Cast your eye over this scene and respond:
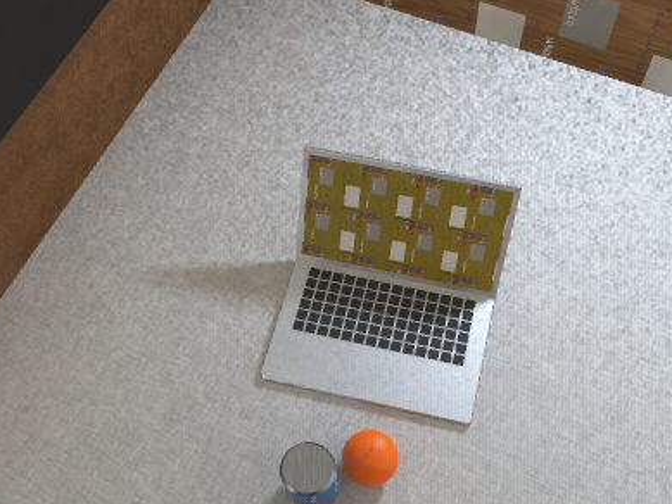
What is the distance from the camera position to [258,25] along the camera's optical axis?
1714 millimetres

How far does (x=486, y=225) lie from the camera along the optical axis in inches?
52.45

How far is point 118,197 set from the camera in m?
1.52

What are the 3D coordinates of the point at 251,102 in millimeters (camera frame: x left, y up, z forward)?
(150, 265, 1620)

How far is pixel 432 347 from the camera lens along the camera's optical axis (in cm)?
135.7

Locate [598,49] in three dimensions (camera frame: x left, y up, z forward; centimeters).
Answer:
(-45.1, 34.8, 158.5)

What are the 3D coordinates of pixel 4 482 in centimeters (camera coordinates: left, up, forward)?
(47.8, -33.2, 127.8)

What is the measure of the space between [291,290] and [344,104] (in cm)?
38.8

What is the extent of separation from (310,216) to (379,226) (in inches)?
4.26

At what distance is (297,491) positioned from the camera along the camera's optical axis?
1.15 meters

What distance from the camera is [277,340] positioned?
136.9 cm

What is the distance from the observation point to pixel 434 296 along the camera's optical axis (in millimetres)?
1400

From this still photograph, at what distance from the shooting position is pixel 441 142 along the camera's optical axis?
1.56 meters

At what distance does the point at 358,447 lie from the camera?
4.000 ft

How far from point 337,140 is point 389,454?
0.59 m
